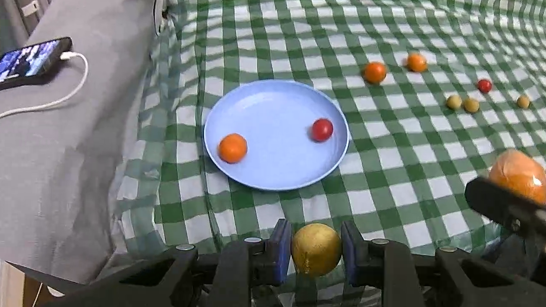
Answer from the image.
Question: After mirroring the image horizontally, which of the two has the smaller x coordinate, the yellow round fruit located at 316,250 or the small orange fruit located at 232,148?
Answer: the yellow round fruit

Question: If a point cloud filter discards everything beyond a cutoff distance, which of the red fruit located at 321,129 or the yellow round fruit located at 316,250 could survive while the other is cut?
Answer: the yellow round fruit

